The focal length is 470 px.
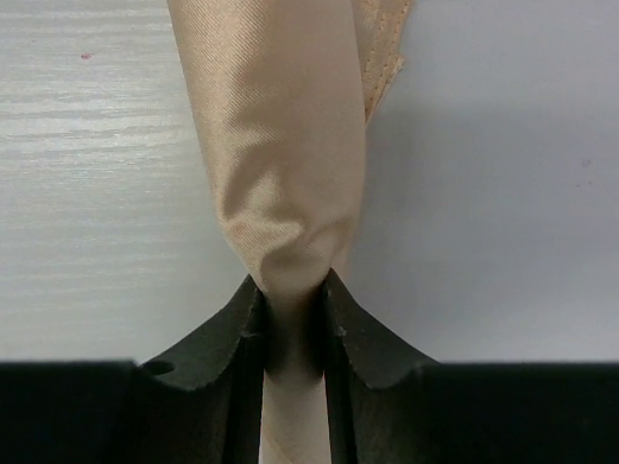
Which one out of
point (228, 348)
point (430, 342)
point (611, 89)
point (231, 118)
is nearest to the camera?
point (228, 348)

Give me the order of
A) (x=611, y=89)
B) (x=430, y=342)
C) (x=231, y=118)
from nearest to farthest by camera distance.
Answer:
(x=231, y=118)
(x=611, y=89)
(x=430, y=342)

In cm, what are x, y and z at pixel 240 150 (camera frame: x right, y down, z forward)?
(-1.7, -2.0, 11.5)

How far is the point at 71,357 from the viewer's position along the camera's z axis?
16.0 centimetres

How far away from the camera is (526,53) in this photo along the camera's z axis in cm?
13.5

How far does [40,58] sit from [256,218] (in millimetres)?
72

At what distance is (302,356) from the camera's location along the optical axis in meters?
0.135

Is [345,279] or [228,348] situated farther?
[345,279]

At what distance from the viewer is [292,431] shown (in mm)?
147

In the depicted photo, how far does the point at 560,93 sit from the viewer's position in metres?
0.141

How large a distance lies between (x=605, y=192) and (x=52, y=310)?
7.43 inches

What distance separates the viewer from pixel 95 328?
15.6 cm

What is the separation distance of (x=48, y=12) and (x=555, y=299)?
0.615 ft

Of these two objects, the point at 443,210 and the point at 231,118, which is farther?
the point at 443,210

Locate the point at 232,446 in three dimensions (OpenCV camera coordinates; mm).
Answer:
(-12, 32, 70)

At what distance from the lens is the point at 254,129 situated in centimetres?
11.4

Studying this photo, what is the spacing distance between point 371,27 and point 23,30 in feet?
0.304

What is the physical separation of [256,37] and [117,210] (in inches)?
2.71

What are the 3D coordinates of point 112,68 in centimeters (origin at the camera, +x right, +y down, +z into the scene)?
(-5.4, -4.5, 12.3)

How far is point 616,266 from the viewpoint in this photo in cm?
17.0

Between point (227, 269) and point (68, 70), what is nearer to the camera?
point (68, 70)

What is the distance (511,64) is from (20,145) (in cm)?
14.4

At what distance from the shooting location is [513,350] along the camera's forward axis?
0.181m
